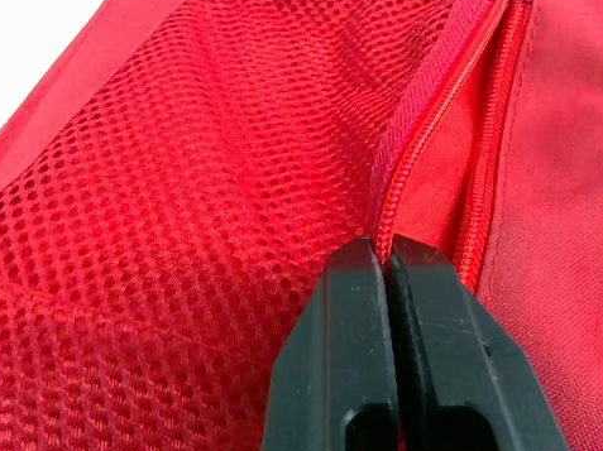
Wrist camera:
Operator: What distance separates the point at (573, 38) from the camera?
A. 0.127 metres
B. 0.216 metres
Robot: A. 0.127 metres
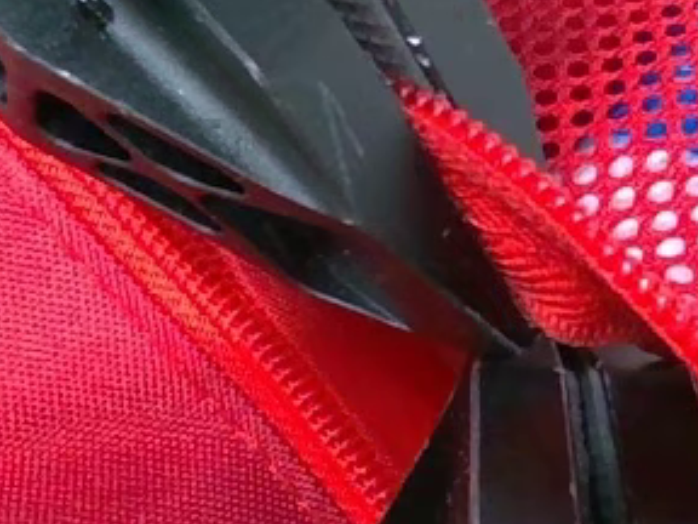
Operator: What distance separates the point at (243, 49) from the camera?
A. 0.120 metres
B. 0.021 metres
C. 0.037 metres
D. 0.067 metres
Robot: D. 0.067 metres
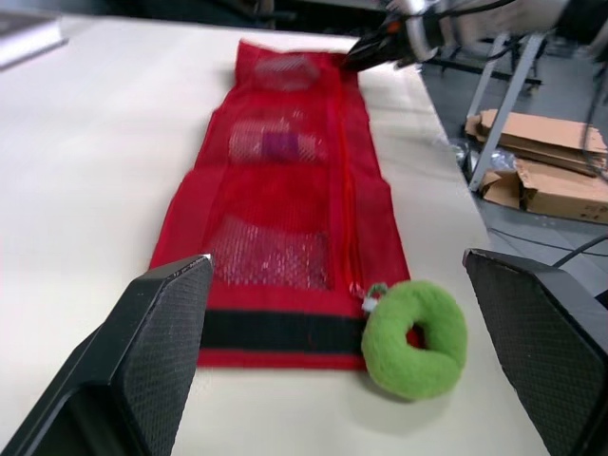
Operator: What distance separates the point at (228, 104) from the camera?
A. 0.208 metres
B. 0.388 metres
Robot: B. 0.388 metres
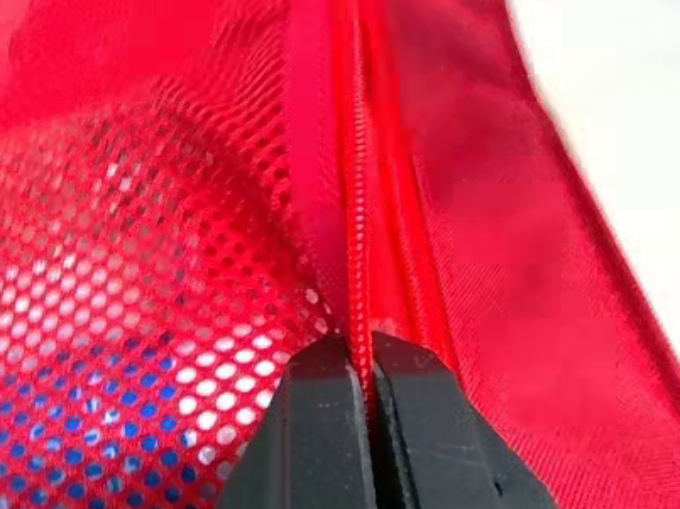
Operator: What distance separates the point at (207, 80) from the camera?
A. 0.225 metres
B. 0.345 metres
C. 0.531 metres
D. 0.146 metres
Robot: D. 0.146 metres
